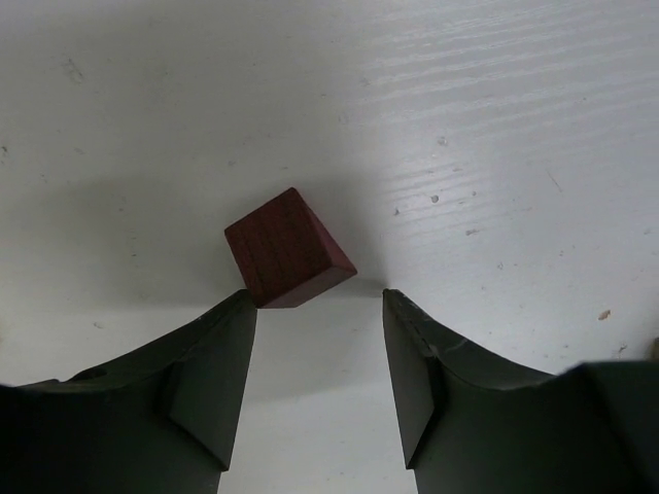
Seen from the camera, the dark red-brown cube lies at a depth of 13 cm.
